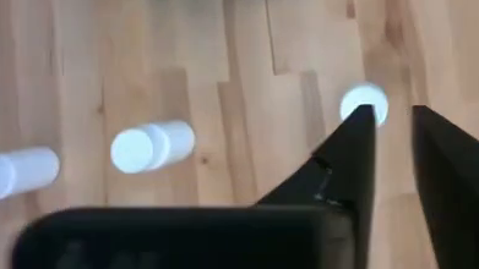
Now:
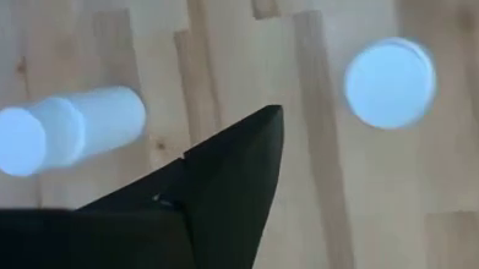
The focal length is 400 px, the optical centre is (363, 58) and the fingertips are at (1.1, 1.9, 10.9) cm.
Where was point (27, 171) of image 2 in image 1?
[135, 171]
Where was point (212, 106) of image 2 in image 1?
[243, 134]
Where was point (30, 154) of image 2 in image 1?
[142, 159]
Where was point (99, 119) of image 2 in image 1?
[174, 140]
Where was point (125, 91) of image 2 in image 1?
[182, 123]
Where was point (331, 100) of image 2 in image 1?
[323, 127]
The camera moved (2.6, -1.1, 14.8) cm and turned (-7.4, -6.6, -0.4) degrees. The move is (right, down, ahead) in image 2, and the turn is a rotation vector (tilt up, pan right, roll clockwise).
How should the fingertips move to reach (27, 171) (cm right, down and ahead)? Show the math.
In image 1: (135, 171)
Lens distortion: small
Corrected for the turn = (135, 171) rotated by (7.4, 6.6, 0.4) degrees = (197, 111)
Shift in x = 197 - 27 = 170 px
Pixels from centre = 197 - 363 = -166 px
Depth = (focal length * move right - pixels from centre * move ahead) / shift = (400 * 2.6 - (-166) * 14.8) / 170 = (1040 - (-2456.8)) / 170 = 3496.8 / 170 = 20.6 cm
Right of the camera ~ -17.6 cm
Down from the camera ~ 6.0 cm
Offset = (right, down, depth) - fingertips = (-17.6, 6.0, 20.6) - (1.1, 1.9, 10.9) = (-18.7, 4.1, 9.7) cm
Between the fingers? no
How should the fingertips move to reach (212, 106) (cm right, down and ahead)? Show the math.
In image 1: (243, 134)
Lens distortion: small
Corrected for the turn = (243, 134) rotated by (7.4, 6.6, 0.4) degrees = (293, 79)
Shift in x = 293 - 212 = 81 px
Pixels from centre = 293 - 363 = -70 px
Depth = (focal length * move right - pixels from centre * move ahead) / shift = (400 * 2.6 - (-70) * 14.8) / 81 = (1040 - (-1036)) / 81 = 2076 / 81 = 25.6 cm
Right of the camera ~ -9.8 cm
Down from the camera ~ 3.2 cm
Offset = (right, down, depth) - fingertips = (-9.8, 3.2, 25.6) - (1.1, 1.9, 10.9) = (-10.9, 1.3, 14.7) cm
Between the fingers? no
